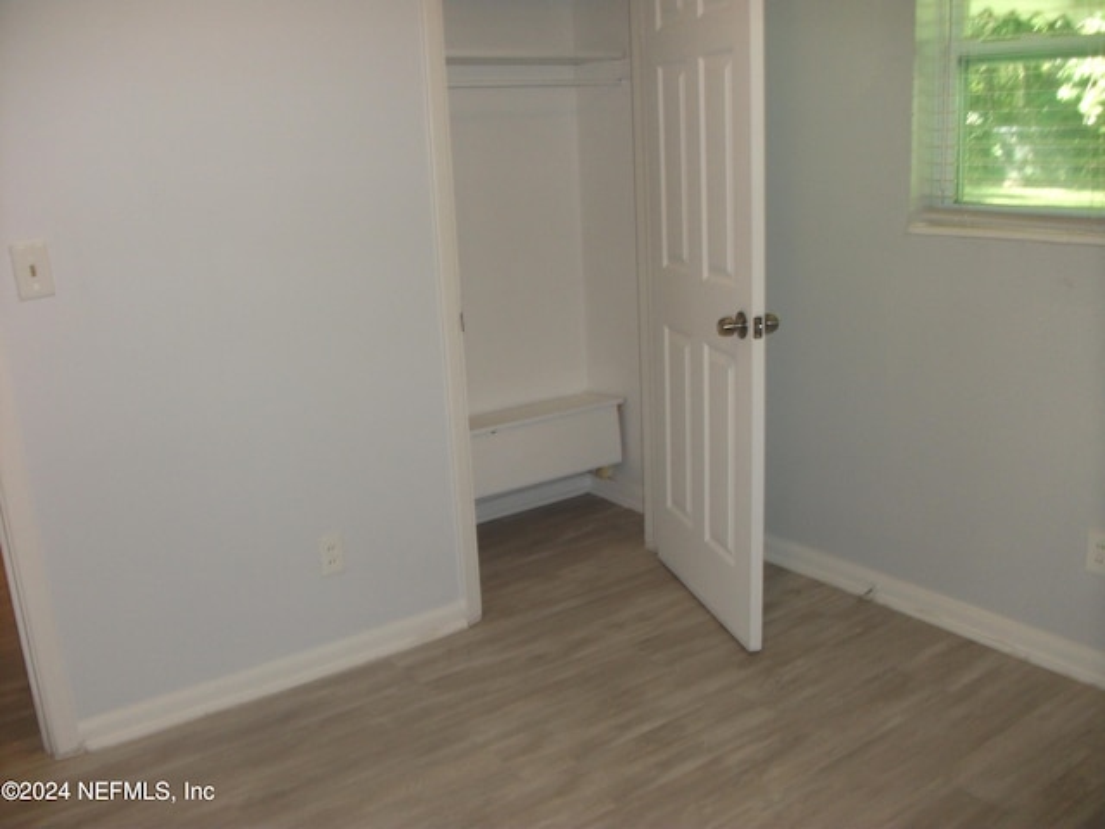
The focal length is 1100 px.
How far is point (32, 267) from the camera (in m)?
2.537
